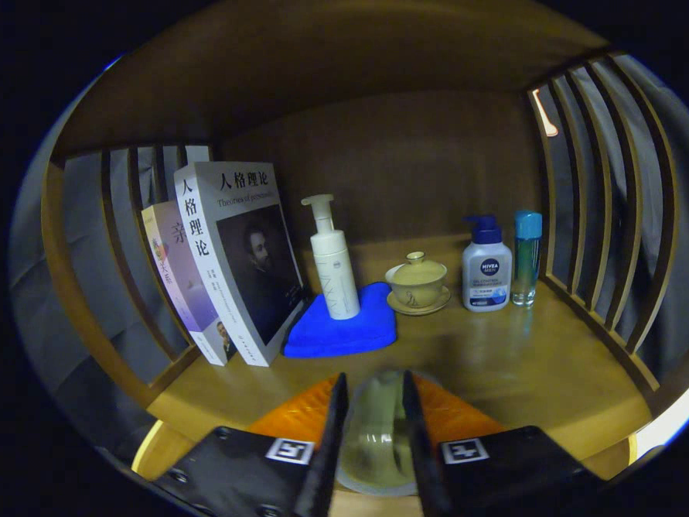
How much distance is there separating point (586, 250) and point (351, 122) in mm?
376

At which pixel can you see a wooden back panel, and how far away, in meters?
(405, 158), 0.330 meters

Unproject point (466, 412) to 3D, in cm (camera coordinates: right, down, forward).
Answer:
(4.8, 7.2, 7.6)

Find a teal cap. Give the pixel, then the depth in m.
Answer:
(528, 225), 0.234 m

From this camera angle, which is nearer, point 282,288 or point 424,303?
point 424,303

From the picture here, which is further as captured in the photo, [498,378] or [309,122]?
[309,122]

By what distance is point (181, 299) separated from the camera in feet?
0.813

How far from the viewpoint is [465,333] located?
10.12 inches

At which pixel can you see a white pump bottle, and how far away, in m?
(334, 266), 0.307 m

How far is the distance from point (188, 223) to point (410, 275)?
0.862 ft

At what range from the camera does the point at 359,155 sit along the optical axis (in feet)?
1.135

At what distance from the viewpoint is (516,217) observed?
248mm

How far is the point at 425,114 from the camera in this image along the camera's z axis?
29.7 cm

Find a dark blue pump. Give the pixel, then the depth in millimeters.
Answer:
[487, 270], 262 millimeters

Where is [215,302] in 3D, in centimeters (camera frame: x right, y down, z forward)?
(-14.3, 5.1, 24.9)

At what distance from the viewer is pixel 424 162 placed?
1.064ft

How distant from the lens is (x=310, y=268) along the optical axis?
1.391 ft

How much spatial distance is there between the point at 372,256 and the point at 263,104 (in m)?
0.320

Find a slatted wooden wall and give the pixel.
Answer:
[598, 219]

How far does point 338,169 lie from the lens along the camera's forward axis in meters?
0.361

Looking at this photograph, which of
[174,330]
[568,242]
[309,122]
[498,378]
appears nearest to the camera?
[498,378]

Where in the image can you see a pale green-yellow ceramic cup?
[376, 436]

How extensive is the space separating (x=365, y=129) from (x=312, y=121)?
87 mm
